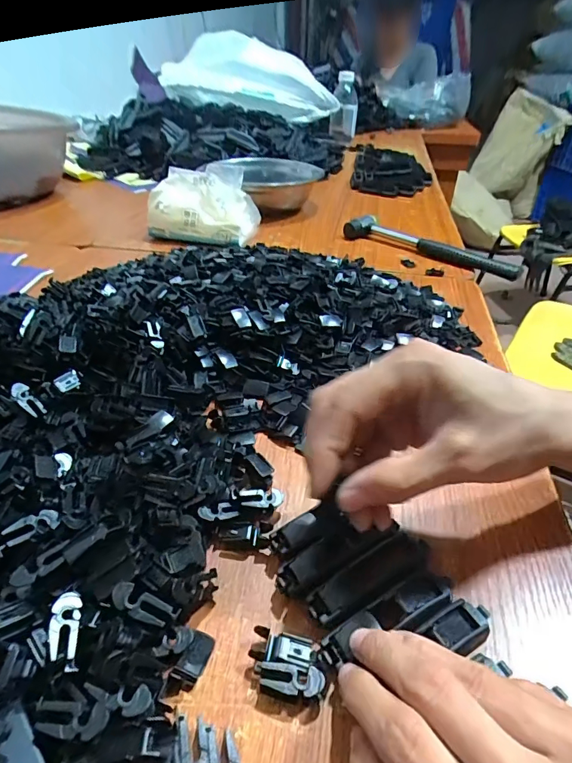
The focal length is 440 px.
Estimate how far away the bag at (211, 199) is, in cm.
58.2
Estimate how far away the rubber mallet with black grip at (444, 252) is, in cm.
55.5
